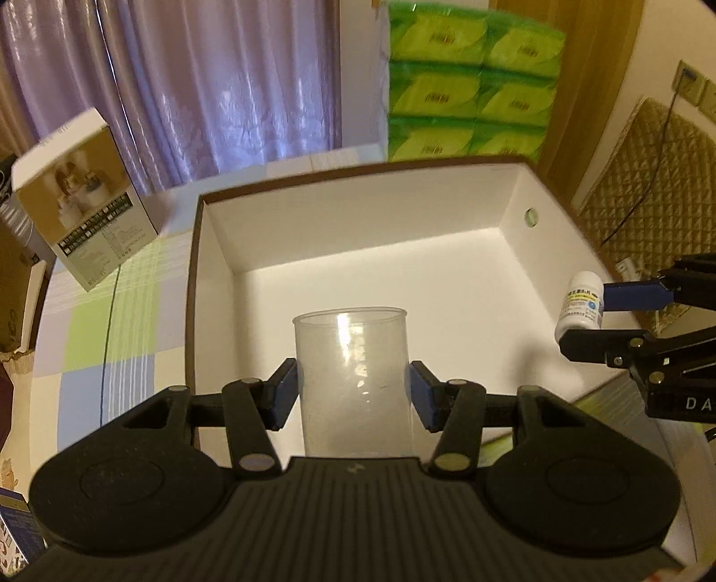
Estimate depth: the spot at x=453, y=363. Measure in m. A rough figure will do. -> 0.30 m
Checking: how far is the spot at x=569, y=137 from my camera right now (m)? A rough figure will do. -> 0.64 m
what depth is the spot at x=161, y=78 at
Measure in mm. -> 881 mm
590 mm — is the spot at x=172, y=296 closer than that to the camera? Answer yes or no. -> Yes
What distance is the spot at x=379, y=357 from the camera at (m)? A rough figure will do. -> 0.13 m
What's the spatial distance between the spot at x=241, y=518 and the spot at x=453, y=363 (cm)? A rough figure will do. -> 28 cm
